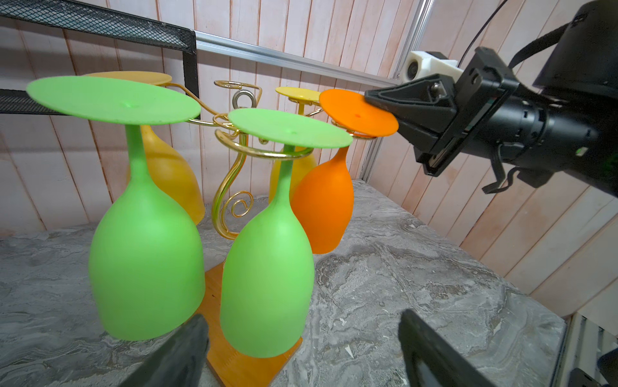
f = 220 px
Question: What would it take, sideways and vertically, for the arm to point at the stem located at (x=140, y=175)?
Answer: Left 11.1 centimeters; up 3.4 centimeters

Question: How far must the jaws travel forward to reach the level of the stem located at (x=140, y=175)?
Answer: 7.6 centimeters

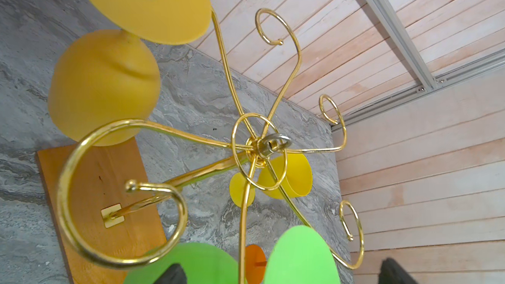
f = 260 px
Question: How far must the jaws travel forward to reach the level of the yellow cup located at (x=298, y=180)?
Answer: 34.8 centimeters

